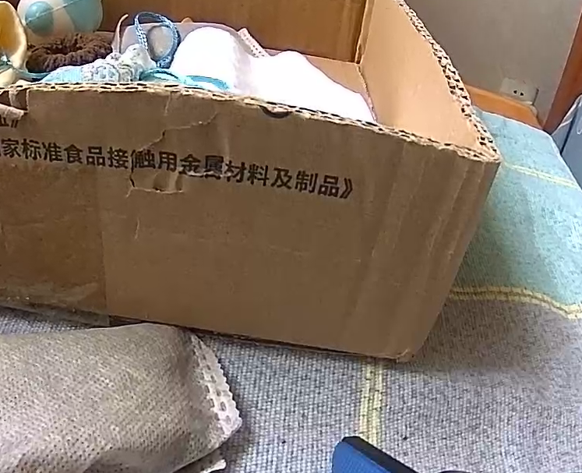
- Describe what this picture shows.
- An open, worn cardboard box with Chinese printing holds small fabric items and a ball, and sits on a grey and green cloth beside a greyish-brown fabric pouch.
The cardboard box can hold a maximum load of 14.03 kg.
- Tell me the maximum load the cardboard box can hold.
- The cardboard box can hold a maximum load of 14.03 kg.
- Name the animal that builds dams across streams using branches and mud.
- The beaver builds dams across streams using branches and mud.
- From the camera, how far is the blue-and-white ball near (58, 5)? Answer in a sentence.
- The blue-and-white ball near (58, 5) appears at a camera distance of 28.0 centimeters.
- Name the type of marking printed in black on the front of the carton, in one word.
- Text
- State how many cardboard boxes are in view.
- One cardboard box.
